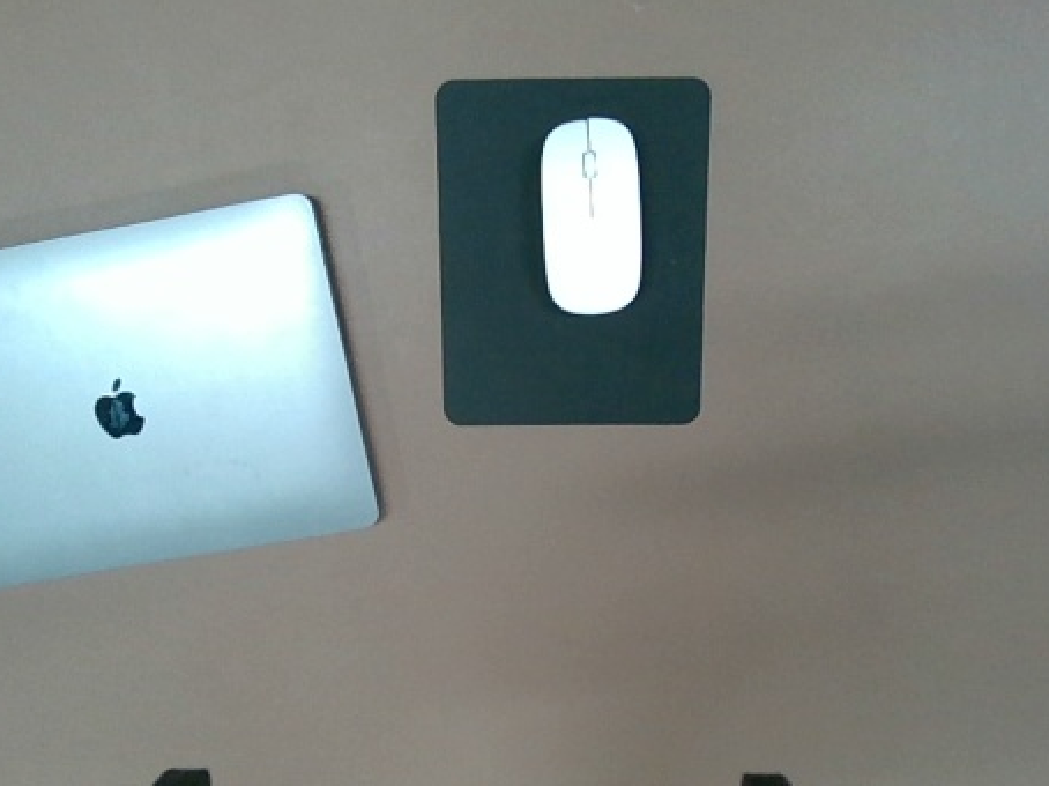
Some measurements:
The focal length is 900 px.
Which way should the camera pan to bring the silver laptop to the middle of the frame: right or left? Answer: Left
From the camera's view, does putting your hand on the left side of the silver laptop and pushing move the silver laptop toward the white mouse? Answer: Yes
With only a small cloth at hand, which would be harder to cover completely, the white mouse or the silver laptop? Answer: The silver laptop
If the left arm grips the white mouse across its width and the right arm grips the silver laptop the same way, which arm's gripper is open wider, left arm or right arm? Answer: Right arm
